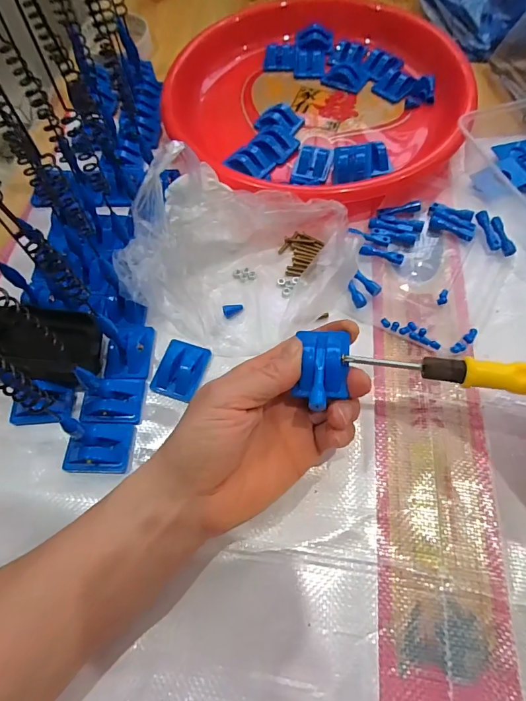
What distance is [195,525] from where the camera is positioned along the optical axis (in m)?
0.22

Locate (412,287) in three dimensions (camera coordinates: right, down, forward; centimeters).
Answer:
(12.2, -5.2, 33.1)

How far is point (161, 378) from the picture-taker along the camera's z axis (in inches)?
11.81

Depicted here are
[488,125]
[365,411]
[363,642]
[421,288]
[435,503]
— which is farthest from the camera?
[488,125]

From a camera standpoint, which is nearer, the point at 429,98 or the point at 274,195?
the point at 274,195

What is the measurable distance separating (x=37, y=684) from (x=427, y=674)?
0.20 metres

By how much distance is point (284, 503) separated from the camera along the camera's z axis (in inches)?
10.39

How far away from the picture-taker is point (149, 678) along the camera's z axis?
0.23 m

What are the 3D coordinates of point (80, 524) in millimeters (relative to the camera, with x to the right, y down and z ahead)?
(-104, 99, 228)

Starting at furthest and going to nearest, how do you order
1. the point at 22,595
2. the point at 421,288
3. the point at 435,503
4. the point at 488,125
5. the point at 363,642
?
the point at 488,125 > the point at 421,288 > the point at 435,503 > the point at 363,642 > the point at 22,595

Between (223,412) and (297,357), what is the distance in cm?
5.3

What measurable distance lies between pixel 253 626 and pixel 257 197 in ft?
0.95

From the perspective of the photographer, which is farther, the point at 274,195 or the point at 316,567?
the point at 274,195

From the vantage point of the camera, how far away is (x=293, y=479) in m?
0.24

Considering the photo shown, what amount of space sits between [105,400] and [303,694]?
21.5 cm

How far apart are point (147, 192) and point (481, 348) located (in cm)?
27.6

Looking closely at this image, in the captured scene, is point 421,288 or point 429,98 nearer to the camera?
point 421,288

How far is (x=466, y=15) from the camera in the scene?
0.44 m

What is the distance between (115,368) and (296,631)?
21.1 cm

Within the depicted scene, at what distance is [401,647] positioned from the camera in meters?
0.23

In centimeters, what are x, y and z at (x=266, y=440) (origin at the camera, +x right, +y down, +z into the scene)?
(0.2, 5.5, 24.5)

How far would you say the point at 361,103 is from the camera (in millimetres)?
430

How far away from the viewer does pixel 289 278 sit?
342mm
